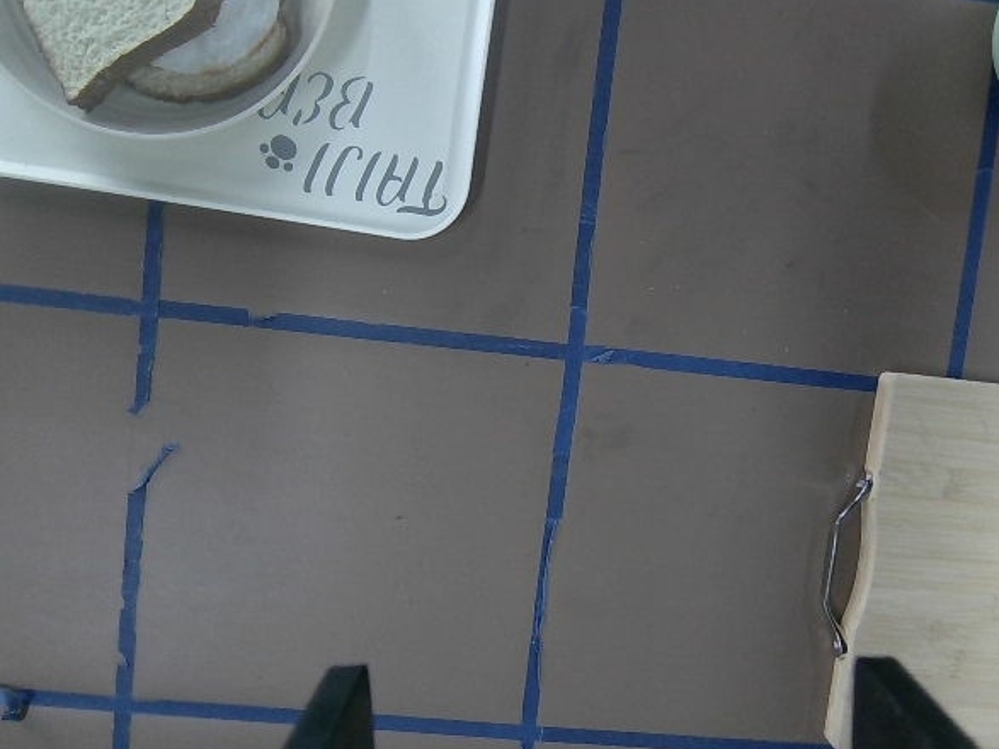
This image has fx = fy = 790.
As shown by the wrist cam, the gripper reaches the bread near (99, 31) in aim by moving up.
Measured left/right from the fingertips, the bread near (99, 31) sits 24.3 centimetres left.
Moving straight along its axis, the tool tip reaches the level of the bread near (99, 31) after 26.8 centimetres.
